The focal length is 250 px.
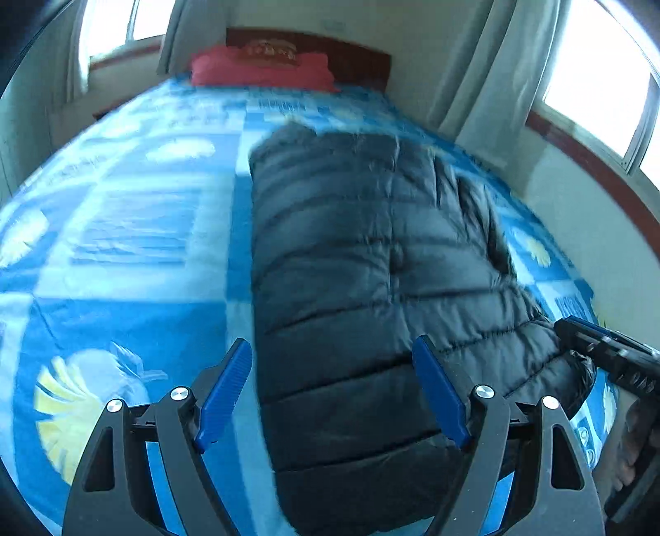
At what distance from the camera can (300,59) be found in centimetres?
101.3

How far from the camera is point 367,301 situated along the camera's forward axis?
0.455 feet

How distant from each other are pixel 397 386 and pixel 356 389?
2.0cm

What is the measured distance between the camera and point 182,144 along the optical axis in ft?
1.25

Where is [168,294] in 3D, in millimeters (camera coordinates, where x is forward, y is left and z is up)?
(190, 146, -16)

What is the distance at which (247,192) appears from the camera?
0.32 meters

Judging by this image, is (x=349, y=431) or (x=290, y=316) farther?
(x=290, y=316)

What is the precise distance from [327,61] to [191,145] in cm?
144.5

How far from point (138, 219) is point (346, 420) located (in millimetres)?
303

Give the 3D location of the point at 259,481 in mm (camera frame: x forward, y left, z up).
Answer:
(118, 47, -134)

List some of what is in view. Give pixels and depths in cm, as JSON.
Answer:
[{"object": "blue patterned bedspread", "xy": [123, 247], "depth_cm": 20.2}, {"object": "black puffer jacket", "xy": [371, 255], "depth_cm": 15.6}]

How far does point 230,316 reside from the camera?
19.9 cm

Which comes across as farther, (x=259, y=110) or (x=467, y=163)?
(x=467, y=163)

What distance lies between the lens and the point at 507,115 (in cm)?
53.9

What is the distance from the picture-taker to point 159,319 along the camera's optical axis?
17.3 cm

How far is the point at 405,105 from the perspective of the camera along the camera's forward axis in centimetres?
122.2

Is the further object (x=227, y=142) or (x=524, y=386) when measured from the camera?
(x=227, y=142)

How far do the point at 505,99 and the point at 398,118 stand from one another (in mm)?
582
